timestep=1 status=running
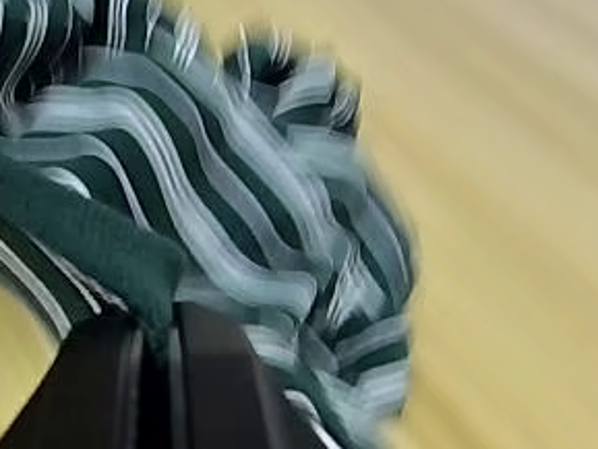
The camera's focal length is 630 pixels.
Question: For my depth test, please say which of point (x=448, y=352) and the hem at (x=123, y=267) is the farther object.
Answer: Point (x=448, y=352) is the more distant one.

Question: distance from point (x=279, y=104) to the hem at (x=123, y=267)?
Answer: Around 24 centimeters, point to point.

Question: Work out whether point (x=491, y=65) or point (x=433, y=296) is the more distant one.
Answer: I think point (x=491, y=65).

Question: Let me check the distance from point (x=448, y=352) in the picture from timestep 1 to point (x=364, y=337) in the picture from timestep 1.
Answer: approx 5 centimeters

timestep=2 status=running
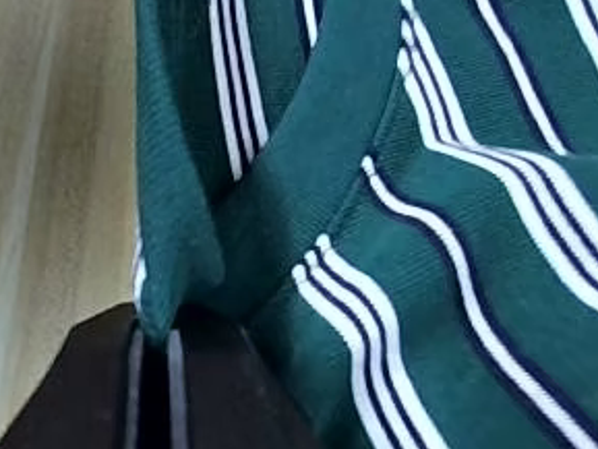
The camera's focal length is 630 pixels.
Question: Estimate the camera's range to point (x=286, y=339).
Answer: Maybe 10 centimeters.

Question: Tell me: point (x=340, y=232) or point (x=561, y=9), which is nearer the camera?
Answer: Should be point (x=340, y=232).

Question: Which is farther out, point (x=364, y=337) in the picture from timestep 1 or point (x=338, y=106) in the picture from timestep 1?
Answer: The more distant is point (x=338, y=106) in the picture from timestep 1.

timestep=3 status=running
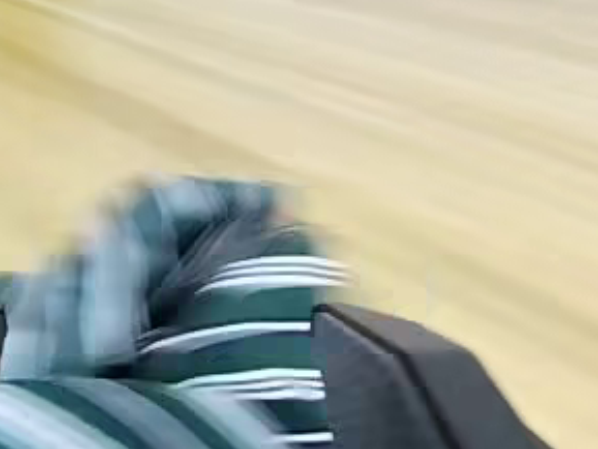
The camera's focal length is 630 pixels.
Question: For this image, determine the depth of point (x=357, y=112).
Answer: Around 38 centimeters.

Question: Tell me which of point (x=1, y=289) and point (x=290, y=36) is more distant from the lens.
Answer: That would be point (x=290, y=36).

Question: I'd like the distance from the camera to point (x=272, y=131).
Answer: About 36 centimeters from the camera.

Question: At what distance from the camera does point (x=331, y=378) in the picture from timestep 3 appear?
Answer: Close to 10 centimeters.

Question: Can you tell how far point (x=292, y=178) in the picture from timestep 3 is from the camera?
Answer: It's 32 centimeters away.

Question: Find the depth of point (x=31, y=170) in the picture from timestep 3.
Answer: Point (x=31, y=170) in the picture from timestep 3 sits about 33 centimeters away.

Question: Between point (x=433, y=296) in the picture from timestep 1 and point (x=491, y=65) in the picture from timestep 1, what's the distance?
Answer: 28 centimeters or so.

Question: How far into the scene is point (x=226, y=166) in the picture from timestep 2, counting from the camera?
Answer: Close to 12 centimeters.

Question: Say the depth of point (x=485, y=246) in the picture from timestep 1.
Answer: Close to 35 centimeters.

